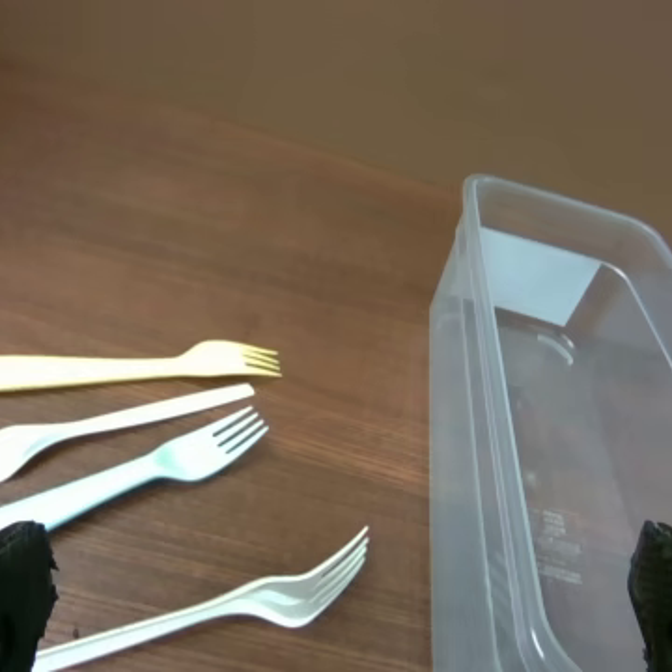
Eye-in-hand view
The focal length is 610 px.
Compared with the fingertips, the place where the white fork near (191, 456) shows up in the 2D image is higher.
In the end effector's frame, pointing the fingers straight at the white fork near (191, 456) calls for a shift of 2.8 in to the left and 4.1 in down.
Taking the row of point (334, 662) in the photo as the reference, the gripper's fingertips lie above it.
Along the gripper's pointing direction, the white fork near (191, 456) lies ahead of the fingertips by 6.4 in.
